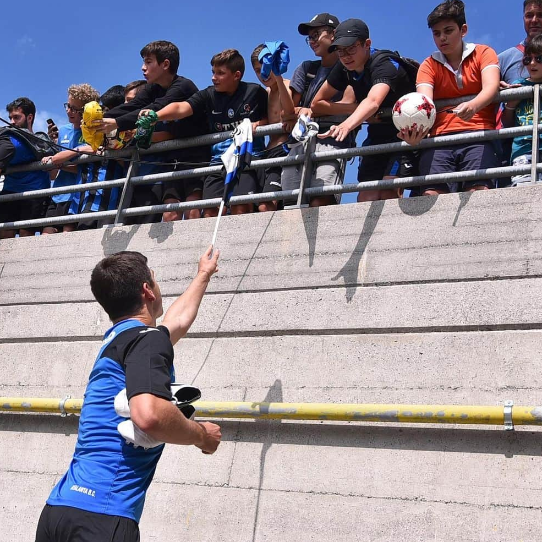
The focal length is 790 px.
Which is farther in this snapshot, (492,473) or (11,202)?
(11,202)

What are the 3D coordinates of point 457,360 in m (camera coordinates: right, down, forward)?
(1.20, 0.57, 5.07)

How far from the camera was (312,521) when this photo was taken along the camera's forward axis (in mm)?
4959

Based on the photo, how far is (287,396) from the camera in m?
5.49

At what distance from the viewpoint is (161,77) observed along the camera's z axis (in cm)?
775

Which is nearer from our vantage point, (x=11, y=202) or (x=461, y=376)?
(x=461, y=376)

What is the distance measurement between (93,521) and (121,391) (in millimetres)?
567

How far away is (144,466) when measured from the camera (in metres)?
3.59

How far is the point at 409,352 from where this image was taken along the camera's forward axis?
17.2 ft

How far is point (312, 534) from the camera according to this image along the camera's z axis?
4923 mm

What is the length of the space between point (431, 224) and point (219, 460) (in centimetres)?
224

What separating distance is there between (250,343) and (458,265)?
62.7 inches

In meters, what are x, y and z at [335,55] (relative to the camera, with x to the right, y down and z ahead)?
(0.58, -1.94, 7.16)

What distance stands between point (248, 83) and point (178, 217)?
4.62ft

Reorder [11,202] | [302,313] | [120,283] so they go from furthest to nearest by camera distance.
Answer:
1. [11,202]
2. [302,313]
3. [120,283]

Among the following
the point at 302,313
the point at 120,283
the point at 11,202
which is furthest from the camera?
the point at 11,202

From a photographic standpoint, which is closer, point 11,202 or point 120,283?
point 120,283

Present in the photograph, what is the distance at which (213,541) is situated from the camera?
5188mm

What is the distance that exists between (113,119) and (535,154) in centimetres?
387

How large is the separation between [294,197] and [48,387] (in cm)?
255

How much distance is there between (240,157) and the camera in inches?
244

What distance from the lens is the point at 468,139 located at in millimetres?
5911

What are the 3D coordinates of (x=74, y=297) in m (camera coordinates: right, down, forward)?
(-1.71, 0.24, 6.93)
